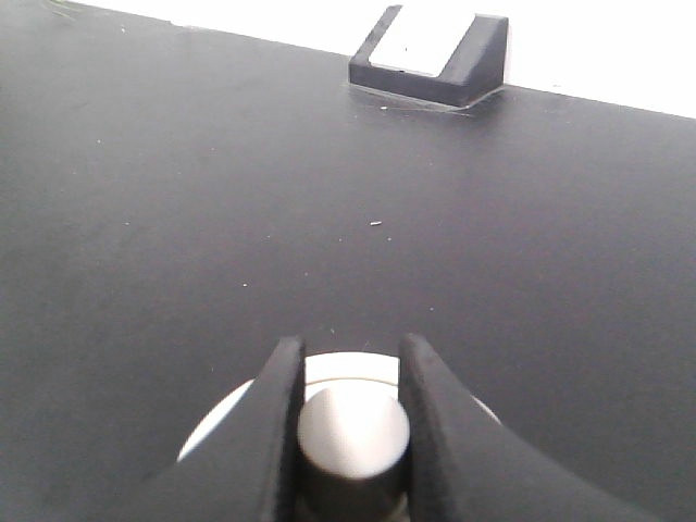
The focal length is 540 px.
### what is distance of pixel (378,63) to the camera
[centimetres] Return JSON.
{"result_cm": 57.8}

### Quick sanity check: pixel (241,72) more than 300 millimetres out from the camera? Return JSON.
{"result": true}

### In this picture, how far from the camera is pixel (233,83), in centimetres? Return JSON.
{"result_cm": 63.8}

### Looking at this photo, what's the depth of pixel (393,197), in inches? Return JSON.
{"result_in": 15.7}

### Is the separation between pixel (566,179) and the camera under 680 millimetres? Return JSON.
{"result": true}

